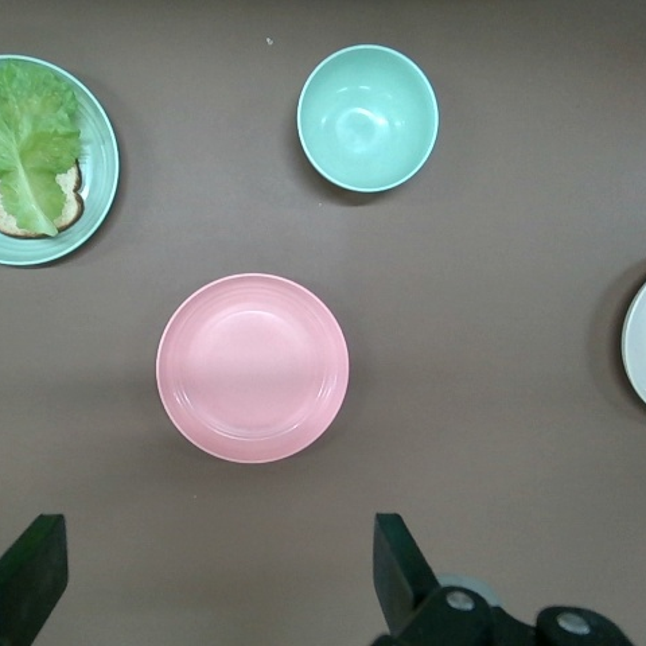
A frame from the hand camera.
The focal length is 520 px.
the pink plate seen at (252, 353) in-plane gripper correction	right by 0.7 cm, up by 0.2 cm
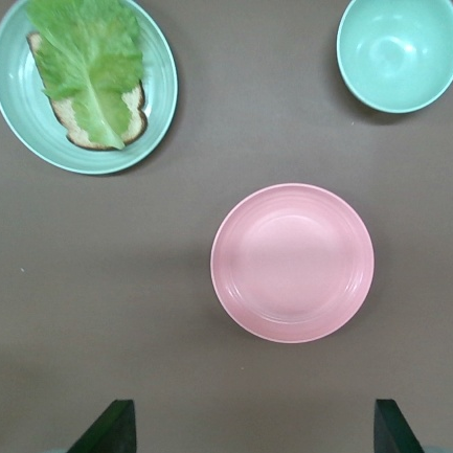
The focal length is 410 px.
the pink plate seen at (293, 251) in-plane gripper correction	right by 2.5 cm, up by 3.7 cm
